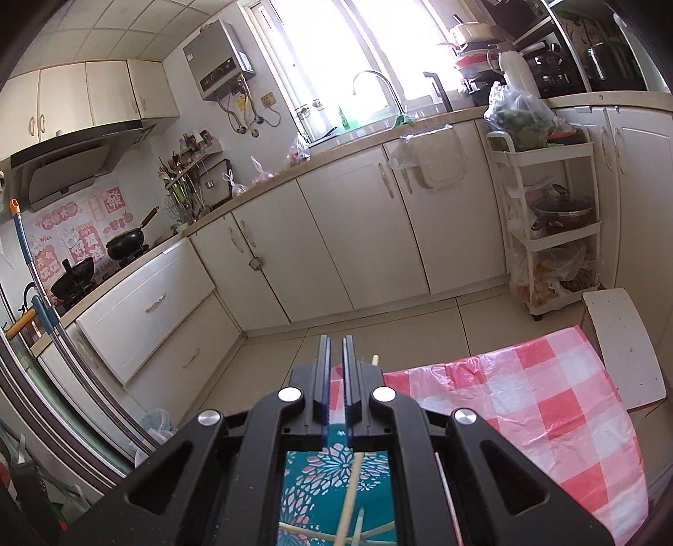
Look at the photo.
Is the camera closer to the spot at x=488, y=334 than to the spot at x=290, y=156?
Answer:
yep
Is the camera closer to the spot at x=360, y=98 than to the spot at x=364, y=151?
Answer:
nope
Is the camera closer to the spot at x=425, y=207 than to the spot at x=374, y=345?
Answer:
yep
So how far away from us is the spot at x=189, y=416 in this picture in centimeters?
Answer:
99.9 centimeters
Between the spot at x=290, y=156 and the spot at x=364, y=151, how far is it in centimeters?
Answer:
53.2 centimeters
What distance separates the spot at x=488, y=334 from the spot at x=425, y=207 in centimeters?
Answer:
53.8 centimeters
